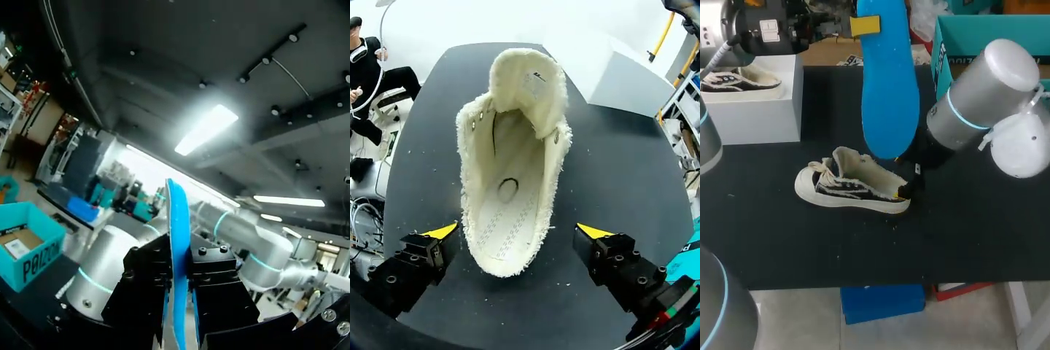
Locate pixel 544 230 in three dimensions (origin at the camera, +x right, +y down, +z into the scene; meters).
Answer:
(0.016, 0.046, 0.123)

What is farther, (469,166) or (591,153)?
(591,153)

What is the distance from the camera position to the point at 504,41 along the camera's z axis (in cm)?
41.5

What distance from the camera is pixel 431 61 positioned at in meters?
0.961

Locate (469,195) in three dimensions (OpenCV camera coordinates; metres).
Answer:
(-0.045, 0.016, 0.118)

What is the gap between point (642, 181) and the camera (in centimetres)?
22.6

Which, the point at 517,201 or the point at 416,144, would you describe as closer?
the point at 517,201

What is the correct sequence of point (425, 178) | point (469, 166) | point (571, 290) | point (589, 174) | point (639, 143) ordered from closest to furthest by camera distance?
1. point (469, 166)
2. point (571, 290)
3. point (425, 178)
4. point (589, 174)
5. point (639, 143)

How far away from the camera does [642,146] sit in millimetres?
266

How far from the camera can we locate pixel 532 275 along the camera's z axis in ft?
0.491

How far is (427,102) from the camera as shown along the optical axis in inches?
9.30

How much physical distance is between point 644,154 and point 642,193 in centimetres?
9.9

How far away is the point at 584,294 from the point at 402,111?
184.0cm

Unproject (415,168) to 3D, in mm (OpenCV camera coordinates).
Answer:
(-157, -9, 180)

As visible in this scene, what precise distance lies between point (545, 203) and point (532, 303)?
0.129 m

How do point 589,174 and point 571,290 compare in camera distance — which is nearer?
point 571,290

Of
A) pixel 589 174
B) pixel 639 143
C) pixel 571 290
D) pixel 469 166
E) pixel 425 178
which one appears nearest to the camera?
pixel 469 166

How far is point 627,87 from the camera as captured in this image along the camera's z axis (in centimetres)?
23.9

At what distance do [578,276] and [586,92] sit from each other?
0.336m

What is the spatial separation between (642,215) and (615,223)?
71mm

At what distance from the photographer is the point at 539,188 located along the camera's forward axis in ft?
0.605

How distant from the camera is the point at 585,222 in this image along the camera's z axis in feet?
0.601

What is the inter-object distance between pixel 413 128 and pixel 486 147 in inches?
6.42
